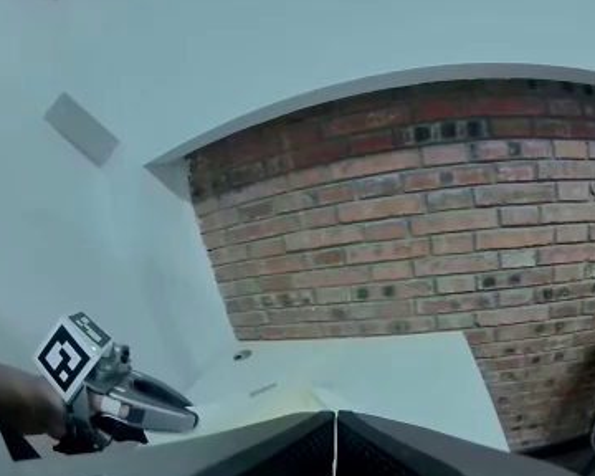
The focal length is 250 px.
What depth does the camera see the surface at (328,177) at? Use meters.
roughly 0.679 m
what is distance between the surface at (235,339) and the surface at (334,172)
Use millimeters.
roughly 693 mm
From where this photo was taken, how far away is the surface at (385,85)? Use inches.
roughly 20.4 in
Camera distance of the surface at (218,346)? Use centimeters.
roughly 83.3 cm
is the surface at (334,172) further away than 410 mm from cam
yes
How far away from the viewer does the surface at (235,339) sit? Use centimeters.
roughly 90.2 cm
